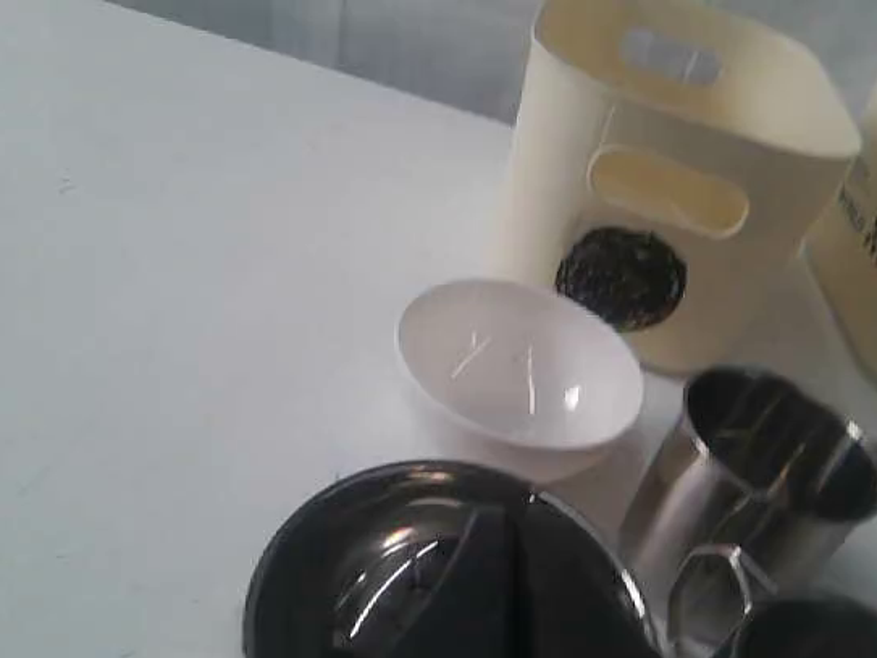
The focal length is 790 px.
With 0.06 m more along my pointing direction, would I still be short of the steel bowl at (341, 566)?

yes

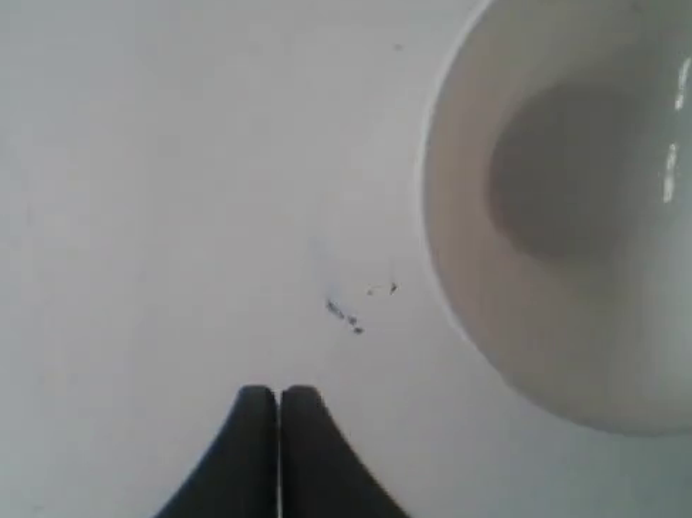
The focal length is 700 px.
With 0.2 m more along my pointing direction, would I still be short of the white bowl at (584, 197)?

no

